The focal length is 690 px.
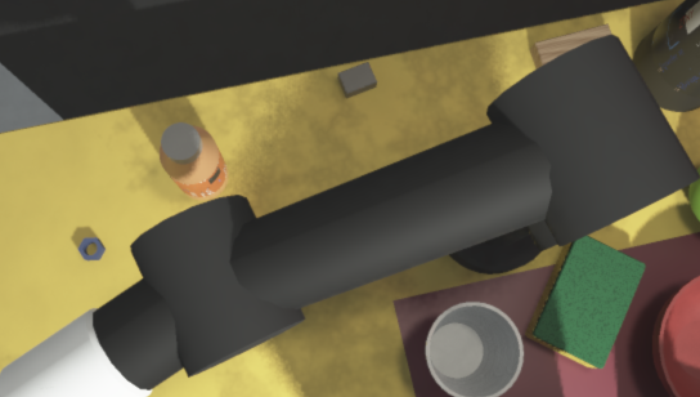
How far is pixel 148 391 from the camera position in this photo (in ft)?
1.372

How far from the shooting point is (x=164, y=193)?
63.9 cm

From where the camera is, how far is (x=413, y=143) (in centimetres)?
66.1

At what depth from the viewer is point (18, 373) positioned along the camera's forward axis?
399 mm

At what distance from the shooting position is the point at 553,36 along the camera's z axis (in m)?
0.691

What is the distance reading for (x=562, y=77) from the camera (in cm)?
34.6

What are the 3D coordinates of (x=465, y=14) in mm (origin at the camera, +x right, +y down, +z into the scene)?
(164, -261, 1002)

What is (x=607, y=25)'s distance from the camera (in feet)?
2.219

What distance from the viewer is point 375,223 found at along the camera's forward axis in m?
0.373

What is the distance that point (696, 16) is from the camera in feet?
1.889
